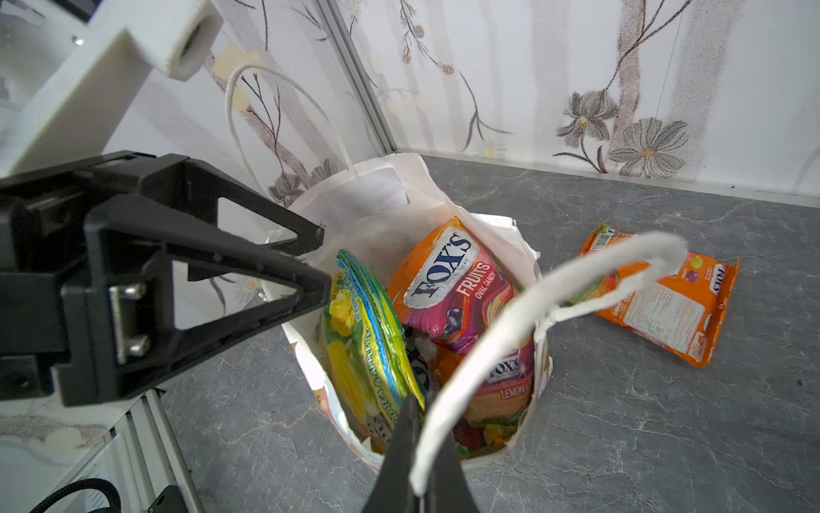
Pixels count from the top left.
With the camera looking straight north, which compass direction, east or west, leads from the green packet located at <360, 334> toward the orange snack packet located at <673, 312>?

east

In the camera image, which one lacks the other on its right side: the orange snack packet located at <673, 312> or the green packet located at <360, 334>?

the orange snack packet

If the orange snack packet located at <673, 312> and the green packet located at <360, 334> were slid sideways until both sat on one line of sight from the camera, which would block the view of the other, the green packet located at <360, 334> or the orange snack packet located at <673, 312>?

the green packet

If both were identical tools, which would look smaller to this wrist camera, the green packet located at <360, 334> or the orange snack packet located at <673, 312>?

the orange snack packet

